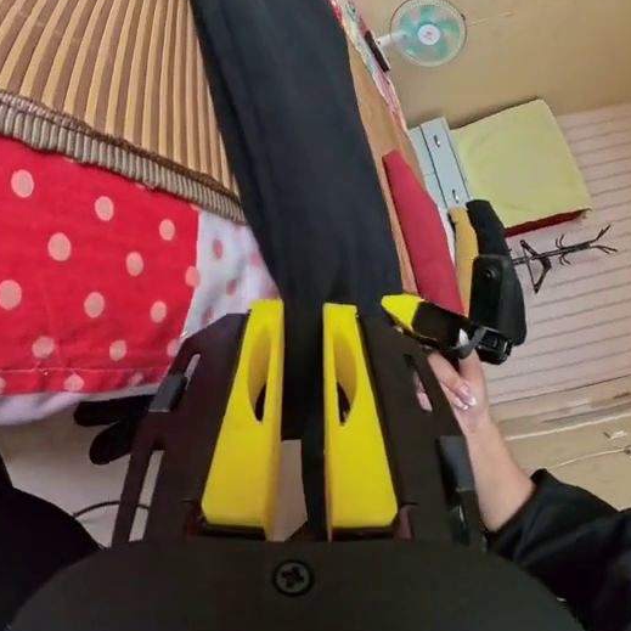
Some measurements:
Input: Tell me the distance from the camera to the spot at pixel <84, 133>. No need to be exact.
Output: 10 centimeters
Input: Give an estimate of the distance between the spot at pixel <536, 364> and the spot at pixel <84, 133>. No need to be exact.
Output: 358 centimeters
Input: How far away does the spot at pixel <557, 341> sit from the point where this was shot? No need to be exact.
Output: 277 centimeters
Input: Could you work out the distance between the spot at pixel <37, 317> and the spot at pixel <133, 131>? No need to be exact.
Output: 9 centimeters
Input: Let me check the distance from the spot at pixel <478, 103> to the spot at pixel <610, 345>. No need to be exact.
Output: 253 centimeters
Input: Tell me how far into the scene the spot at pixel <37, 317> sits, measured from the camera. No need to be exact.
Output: 10 centimeters
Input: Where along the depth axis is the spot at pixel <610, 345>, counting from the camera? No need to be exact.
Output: 252 centimeters
